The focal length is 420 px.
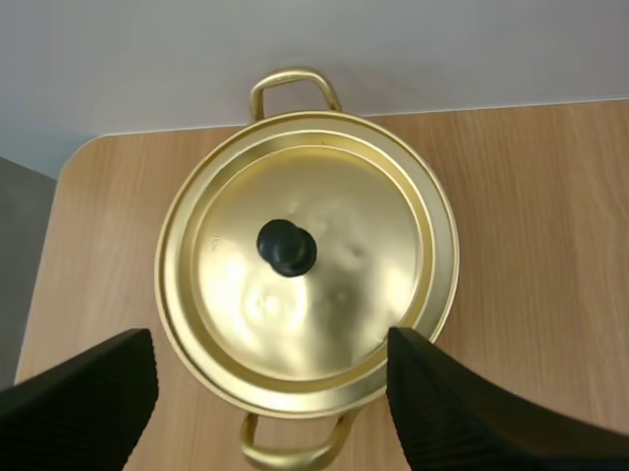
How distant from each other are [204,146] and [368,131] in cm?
17.3

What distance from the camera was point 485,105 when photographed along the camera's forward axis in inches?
11.82

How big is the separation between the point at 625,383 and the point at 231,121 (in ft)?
1.07

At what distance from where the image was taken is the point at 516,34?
229mm

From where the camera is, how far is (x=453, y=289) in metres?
0.20

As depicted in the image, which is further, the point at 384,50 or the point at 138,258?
the point at 138,258

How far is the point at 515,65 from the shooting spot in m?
0.26

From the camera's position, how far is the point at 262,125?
0.25 metres

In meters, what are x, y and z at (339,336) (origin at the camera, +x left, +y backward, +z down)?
(-0.013, -0.212, 0.052)

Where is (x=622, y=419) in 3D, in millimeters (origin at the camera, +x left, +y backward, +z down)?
(-177, -235, 106)

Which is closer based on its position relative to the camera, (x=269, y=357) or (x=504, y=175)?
(x=269, y=357)

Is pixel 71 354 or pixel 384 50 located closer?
pixel 384 50

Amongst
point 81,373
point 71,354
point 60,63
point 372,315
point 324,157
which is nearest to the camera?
point 81,373

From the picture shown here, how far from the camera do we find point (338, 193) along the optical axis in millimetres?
234

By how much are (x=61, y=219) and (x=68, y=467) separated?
0.36 meters

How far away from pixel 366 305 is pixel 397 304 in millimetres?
16

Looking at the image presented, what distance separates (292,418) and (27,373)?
0.897 ft

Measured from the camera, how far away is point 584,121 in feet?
0.92

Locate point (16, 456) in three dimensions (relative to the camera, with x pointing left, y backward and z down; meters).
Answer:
(0.048, -0.066, 0.036)

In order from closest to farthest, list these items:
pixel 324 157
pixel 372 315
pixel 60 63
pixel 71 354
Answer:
pixel 372 315, pixel 324 157, pixel 60 63, pixel 71 354

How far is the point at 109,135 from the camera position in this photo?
1.262 feet

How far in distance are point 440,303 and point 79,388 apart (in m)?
0.16

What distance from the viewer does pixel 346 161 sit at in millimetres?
241
